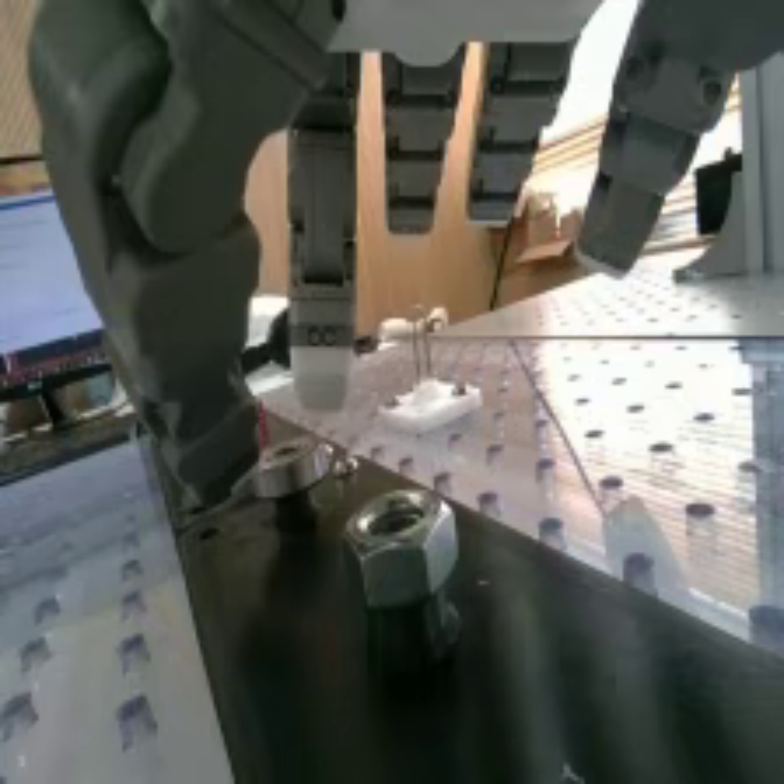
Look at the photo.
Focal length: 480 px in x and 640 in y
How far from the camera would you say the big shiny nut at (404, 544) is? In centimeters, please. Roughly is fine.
Estimated at 8 centimeters.
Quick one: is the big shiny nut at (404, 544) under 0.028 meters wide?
yes
